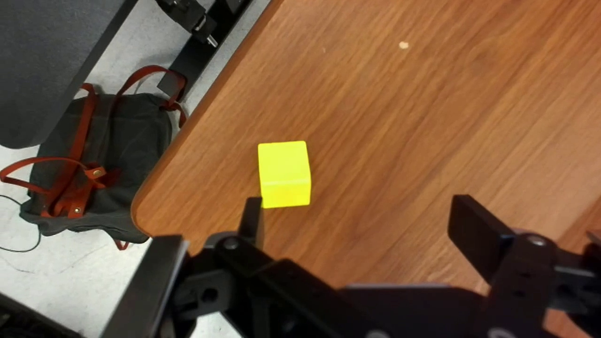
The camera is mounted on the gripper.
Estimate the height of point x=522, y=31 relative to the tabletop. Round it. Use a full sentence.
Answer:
Point x=522, y=31 is 0 cm above the tabletop.
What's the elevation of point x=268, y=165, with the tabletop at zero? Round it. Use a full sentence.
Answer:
Point x=268, y=165 is 2 cm above the tabletop.
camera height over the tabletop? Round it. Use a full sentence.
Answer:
The lens's height over the tabletop is 21 cm.
